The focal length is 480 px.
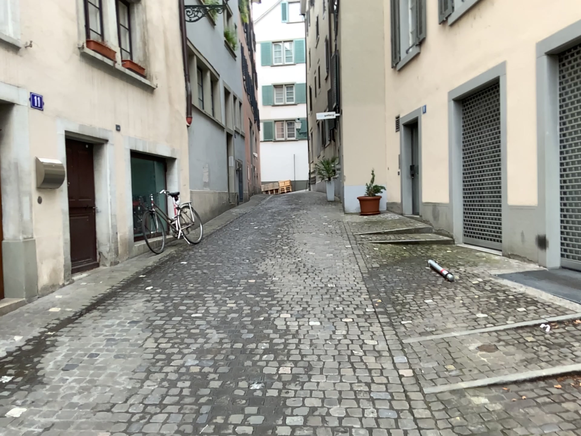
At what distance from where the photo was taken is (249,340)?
12.5ft

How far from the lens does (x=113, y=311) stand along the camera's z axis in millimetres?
4617

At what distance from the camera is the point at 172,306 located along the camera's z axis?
472 centimetres

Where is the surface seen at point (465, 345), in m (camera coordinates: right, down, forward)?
(1.31, 0.92, 3.50)

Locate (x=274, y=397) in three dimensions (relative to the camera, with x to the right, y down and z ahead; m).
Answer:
(-0.07, 1.08, 2.90)

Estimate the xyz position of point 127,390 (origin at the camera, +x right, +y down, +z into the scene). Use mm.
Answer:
(-985, 1071, 2994)

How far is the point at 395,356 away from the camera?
11.2ft

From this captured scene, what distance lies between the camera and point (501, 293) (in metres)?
4.64

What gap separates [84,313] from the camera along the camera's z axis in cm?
456

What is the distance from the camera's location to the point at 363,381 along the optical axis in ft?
10.1

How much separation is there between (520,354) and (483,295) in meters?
1.38

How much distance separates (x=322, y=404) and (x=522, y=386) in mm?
1214

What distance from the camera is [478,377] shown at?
3033 millimetres

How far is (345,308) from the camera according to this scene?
453 cm

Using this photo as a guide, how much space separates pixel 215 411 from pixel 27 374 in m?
1.40
